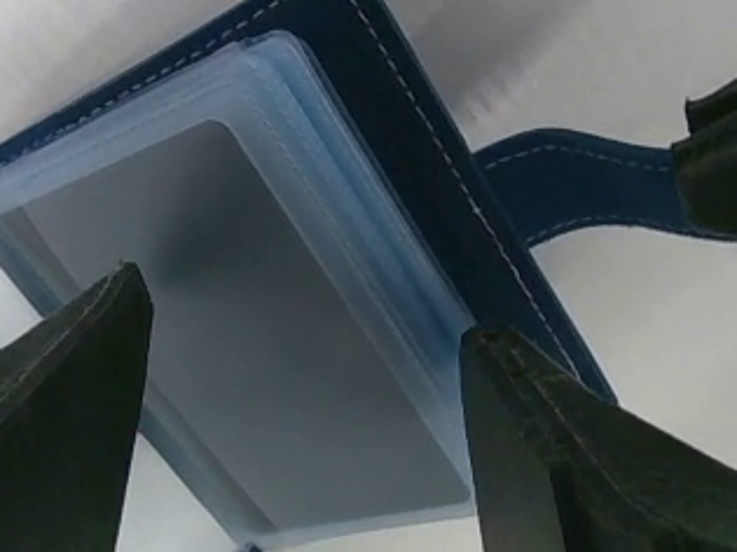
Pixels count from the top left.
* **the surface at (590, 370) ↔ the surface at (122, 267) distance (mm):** 80
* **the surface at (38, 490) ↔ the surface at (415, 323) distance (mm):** 68
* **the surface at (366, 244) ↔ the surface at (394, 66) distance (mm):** 27
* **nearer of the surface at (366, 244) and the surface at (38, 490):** surface at (38, 490)
